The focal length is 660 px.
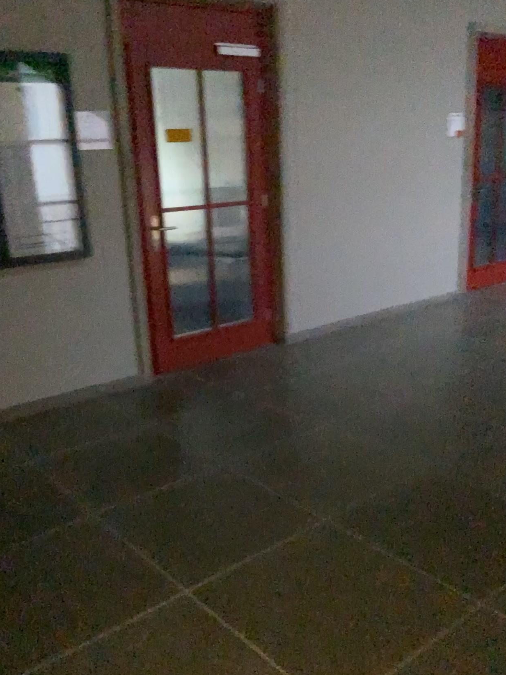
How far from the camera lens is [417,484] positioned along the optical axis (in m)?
2.90

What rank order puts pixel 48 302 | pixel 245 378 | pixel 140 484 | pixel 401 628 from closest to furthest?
1. pixel 401 628
2. pixel 140 484
3. pixel 48 302
4. pixel 245 378

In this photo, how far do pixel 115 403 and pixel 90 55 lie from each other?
80.4 inches

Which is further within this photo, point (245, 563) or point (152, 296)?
point (152, 296)

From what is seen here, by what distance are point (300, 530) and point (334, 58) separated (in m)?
3.58

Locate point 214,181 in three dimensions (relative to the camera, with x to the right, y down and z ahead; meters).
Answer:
(-0.28, -1.10, 4.68)

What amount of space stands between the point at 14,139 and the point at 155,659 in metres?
2.84

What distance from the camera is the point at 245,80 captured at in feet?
15.4

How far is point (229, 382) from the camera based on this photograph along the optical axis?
4.30m

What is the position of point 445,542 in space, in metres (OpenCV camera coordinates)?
(0.71, 0.76, 2.45)

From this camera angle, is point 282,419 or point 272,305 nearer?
point 282,419

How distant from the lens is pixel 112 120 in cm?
396

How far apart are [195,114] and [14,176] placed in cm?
138

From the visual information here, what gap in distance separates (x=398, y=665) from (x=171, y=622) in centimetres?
70

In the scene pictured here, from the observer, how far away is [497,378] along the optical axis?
4.17 metres

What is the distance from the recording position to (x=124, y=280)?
4.24m

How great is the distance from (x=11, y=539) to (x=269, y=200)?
320 centimetres

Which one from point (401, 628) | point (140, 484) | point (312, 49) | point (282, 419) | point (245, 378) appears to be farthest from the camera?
point (312, 49)

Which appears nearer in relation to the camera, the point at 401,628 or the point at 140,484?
the point at 401,628

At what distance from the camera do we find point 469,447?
128 inches

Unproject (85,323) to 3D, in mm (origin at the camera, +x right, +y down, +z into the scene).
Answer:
(-1050, -86, 4096)

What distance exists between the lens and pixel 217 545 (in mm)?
2488

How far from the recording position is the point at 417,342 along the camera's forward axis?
4.99 metres
